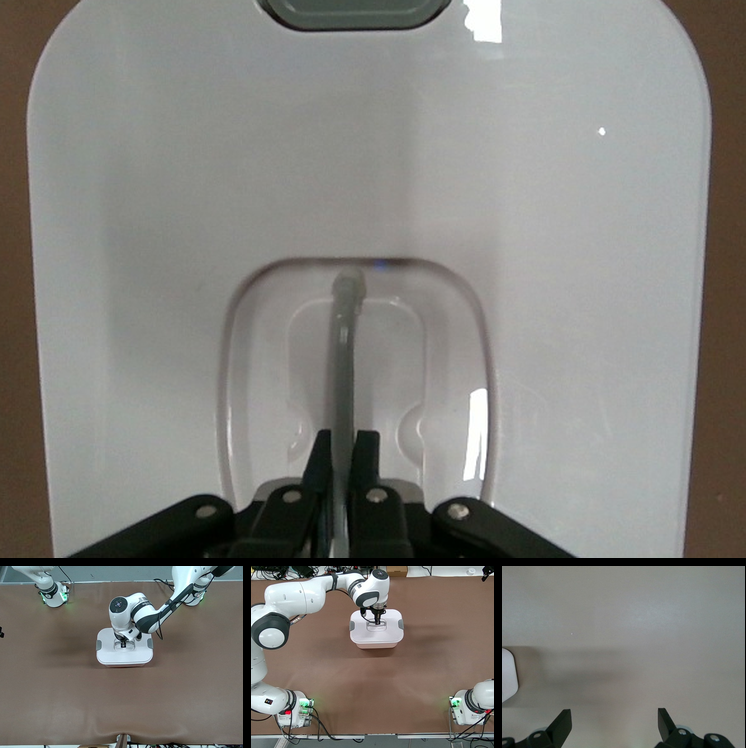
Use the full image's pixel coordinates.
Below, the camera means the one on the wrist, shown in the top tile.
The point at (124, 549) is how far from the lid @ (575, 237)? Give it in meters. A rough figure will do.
0.15 m.
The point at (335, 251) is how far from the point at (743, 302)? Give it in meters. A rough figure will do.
0.29 m.
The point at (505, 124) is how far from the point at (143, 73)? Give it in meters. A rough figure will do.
0.12 m.
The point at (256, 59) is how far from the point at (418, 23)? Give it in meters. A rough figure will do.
0.05 m.
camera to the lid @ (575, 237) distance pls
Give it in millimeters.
164 mm.
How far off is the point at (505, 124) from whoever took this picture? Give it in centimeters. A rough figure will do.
16 cm.
